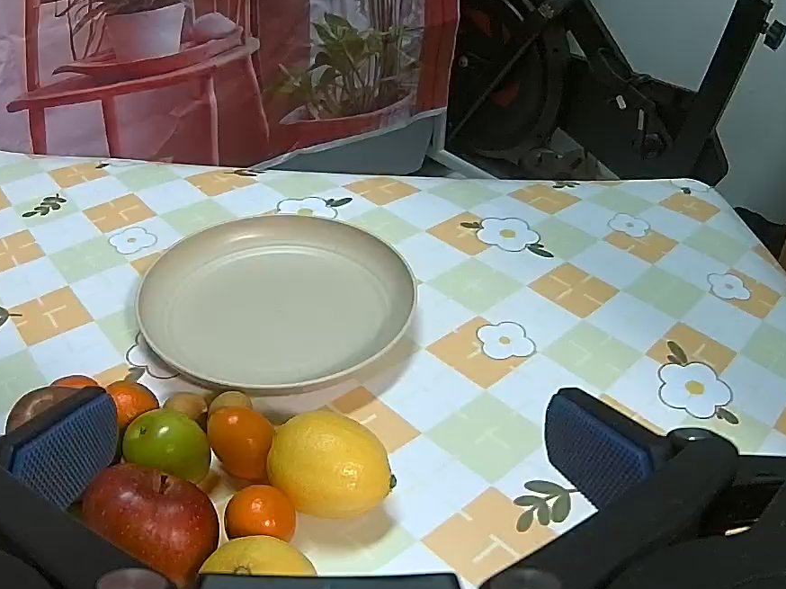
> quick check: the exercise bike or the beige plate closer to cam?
the beige plate
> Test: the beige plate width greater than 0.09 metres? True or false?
true
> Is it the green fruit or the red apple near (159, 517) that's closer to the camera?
the red apple
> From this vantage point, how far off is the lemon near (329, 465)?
0.315 metres
